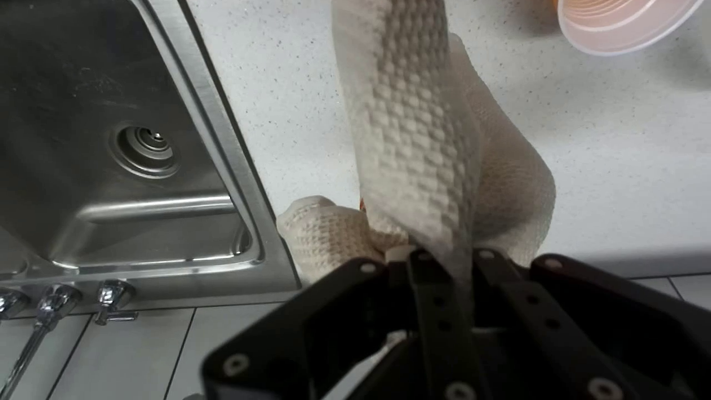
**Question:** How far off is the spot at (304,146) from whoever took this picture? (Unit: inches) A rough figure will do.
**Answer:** Roughly 19 inches from the viewpoint.

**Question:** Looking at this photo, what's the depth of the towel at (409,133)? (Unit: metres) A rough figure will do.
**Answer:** The camera is 0.13 metres from the towel at (409,133).

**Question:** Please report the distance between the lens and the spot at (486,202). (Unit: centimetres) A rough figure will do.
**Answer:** It's about 16 centimetres away.

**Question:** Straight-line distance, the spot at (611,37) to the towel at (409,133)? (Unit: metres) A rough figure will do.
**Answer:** Best guess: 0.25 metres.

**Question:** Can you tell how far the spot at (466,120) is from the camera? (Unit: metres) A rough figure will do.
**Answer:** Somewhere near 0.14 metres.

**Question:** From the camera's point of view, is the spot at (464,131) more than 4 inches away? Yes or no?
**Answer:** yes

